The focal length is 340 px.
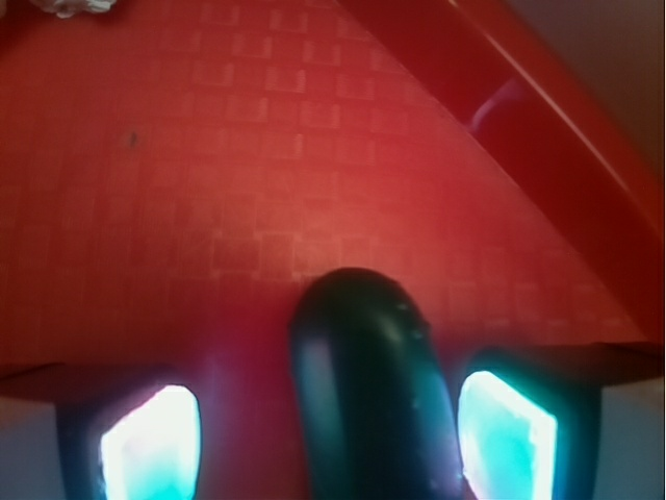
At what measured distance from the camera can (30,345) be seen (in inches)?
2.55

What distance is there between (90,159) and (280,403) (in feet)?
0.215

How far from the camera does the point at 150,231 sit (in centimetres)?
7.1

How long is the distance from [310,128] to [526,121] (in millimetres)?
49

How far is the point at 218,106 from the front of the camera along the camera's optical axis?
0.248 feet

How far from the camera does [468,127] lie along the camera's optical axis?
8.3 cm

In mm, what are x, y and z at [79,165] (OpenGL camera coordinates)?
(-51, 19, -70)

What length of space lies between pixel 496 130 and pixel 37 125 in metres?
0.105

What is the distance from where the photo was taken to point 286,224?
0.074 metres

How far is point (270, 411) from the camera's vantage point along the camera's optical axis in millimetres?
70

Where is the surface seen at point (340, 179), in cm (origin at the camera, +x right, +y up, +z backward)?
(0.5, 1.7, -7.7)

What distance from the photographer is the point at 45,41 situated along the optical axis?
2.83 inches

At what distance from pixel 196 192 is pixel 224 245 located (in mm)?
13

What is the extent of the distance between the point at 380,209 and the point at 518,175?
37mm

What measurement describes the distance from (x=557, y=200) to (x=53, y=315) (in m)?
0.116

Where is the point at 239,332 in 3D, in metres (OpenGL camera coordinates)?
(-0.016, -0.016, -0.071)

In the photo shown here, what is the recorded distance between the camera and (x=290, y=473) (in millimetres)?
69

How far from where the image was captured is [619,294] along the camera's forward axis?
0.271ft
